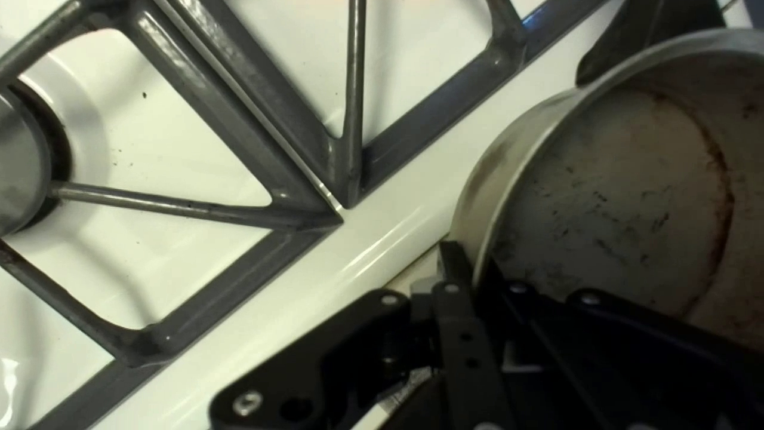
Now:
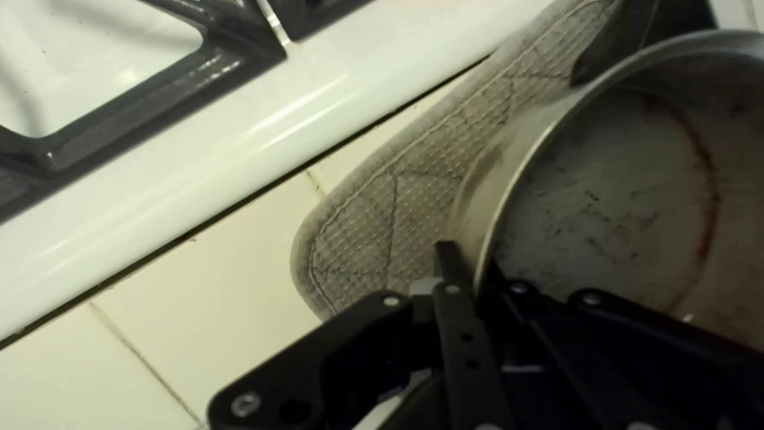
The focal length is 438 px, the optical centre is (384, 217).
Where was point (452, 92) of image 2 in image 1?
hidden
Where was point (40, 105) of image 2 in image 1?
[143, 289]
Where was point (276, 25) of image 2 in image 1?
[331, 199]
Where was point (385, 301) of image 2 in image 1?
on the gripper
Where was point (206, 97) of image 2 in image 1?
[284, 267]
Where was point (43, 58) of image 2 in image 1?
[140, 249]
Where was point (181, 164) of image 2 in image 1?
[270, 321]
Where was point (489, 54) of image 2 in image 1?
hidden
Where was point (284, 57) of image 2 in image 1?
[341, 222]
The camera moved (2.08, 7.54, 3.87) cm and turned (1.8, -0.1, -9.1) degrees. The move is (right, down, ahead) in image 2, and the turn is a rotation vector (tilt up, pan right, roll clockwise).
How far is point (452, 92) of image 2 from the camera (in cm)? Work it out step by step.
Match in image 1: hidden, so can't triangulate
Estimated depth: about 19.2 cm
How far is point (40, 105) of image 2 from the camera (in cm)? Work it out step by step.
Match in image 1: (143, 289)
Lens distortion: small
Corrected for the turn = (143, 289) rotated by (-1.8, 0.1, 9.1) degrees = (133, 264)
Shift in y = 264 - 105 = 159 px
Pixels from centre = 264 - 217 = 47 px
Depth = (focal length * move down - pixels from centre * move ahead) / shift = (438 * 7.54 - 47 * 3.87) / 159 = (3302.52 - 181.89) / 159 = 3120.63 / 159 = 19.6 cm
